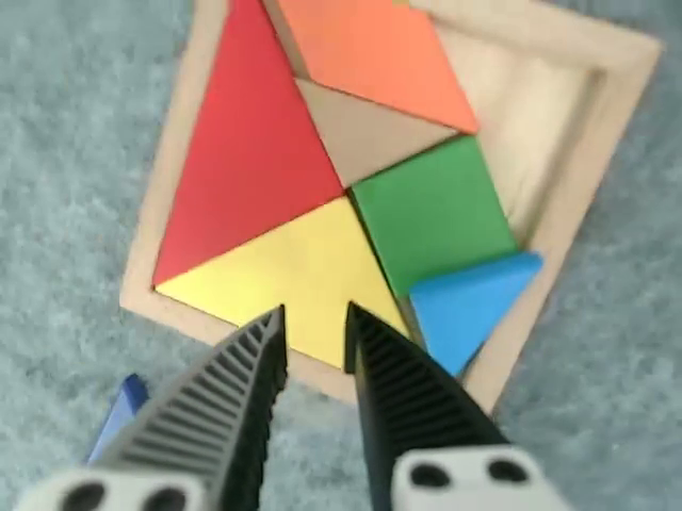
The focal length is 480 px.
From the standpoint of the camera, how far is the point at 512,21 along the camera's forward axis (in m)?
0.128

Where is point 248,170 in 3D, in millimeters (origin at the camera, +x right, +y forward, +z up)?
(-27, 143, 25)

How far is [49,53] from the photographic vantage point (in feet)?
0.520

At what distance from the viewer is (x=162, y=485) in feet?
0.231

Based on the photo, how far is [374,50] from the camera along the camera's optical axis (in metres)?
0.129

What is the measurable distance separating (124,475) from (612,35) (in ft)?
0.462

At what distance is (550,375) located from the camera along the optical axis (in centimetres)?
14.2

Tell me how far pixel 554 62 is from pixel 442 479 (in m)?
0.110

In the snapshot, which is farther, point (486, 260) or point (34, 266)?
point (34, 266)

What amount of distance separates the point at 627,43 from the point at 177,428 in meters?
0.133

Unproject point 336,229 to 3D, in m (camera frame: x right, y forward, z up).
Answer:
(-0.001, 0.141, 0.008)

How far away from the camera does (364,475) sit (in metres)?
0.160

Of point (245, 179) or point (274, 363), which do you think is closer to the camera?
point (274, 363)

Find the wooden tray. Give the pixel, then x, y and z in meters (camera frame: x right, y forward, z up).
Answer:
[615,92], at (0.069, 0.120, 0.041)

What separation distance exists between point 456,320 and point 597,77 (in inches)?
2.86

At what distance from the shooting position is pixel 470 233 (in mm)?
133

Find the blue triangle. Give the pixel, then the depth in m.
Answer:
(469, 303), 0.136 m

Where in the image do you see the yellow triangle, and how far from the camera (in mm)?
[288,277], 146 mm

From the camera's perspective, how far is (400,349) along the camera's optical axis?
10.7 cm

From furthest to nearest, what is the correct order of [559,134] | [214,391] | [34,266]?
[34,266], [559,134], [214,391]

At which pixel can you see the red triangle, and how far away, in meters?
(252,160), 0.142 meters
